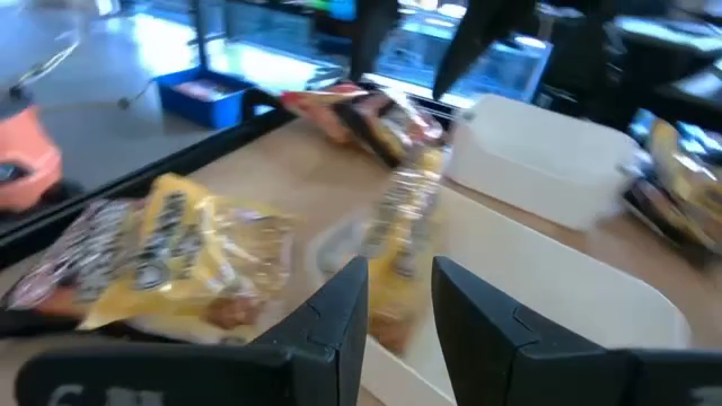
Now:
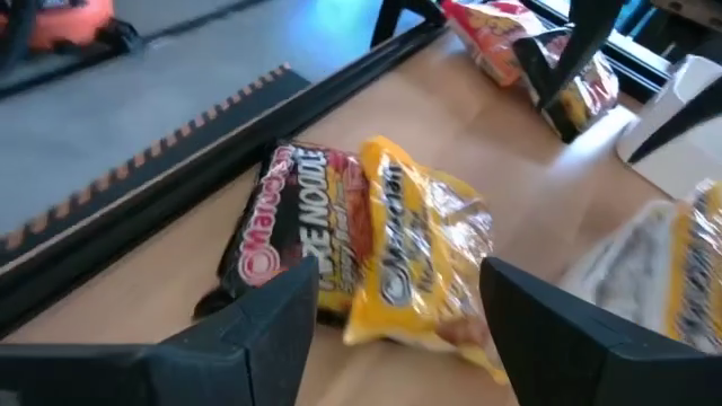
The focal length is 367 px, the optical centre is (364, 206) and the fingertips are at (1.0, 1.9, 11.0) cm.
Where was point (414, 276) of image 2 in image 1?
[171, 269]
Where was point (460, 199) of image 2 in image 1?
[255, 215]
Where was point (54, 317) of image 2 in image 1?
out of view
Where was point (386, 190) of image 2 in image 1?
[163, 211]
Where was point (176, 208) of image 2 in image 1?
out of view
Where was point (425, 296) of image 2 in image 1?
[180, 282]
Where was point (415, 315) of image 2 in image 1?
[163, 298]
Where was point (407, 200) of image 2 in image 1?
[185, 216]
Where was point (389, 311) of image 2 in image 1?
[136, 298]
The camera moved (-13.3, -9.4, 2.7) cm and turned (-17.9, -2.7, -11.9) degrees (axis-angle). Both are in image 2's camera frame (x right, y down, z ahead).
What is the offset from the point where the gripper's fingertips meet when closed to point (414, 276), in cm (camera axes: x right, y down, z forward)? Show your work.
In image 1: (171, 269)
Lens distortion: small
With the camera's turn undone = (171, 269) rotated by (17.9, 2.7, 11.9) degrees = (194, 115)
Disparity in x = 194 − 414 = -220 px
Pixels from centre = 194 − 364 = -170 px
Depth = (focal length × move right − pixels from centre × move ahead) / disparity = (367 × (-13.3) − (-170) × 2.7) / (-220) = (-4881.1 − (-459)) / (-220) = -4422.1 / (-220) = 20.1 cm
Right of the camera = (x − centre x) × depth / focal length = (414 − 364) × 20.1 / 367 = 2.7 cm
Down from the camera = (y − centre y) × depth / focal length = (276 − 206) × 20.1 / 367 = 3.8 cm
Offset = (right, down, depth) − fingertips = (2.7, 3.8, 20.1) − (1.0, 1.9, 11.0) = (1.7, 1.9, 9.1) cm
Would closing now pinch that exact spot? no
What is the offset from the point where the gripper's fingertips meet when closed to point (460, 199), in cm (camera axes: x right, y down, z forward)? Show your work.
In image 1: (255, 215)
Lens distortion: small
With the camera's turn undone = (255, 215) rotated by (17.9, 2.7, 11.9) degrees = (281, 76)
Disparity in x = 281 − 460 = -179 px
Pixels from centre = 281 − 364 = -83 px
Depth = (focal length × move right − pixels from centre × move ahead) / disparity = (367 × (-13.3) − (-83) × 2.7) / (-179) = (-4881.1 − (-224.1)) / (-179) = -4657 / (-179) = 26.0 cm
Right of the camera = (x − centre x) × depth / focal length = (460 − 364) × 26.0 / 367 = 6.8 cm
Down from the camera = (y − centre y) × depth / focal length = (199 − 206) × 26.0 / 367 = -0.5 cm
Offset = (right, down, depth) − fingertips = (6.8, -0.5, 26.0) − (1.0, 1.9, 11.0) = (5.8, -2.4, 15.0) cm
Would closing now pinch that exact spot? no
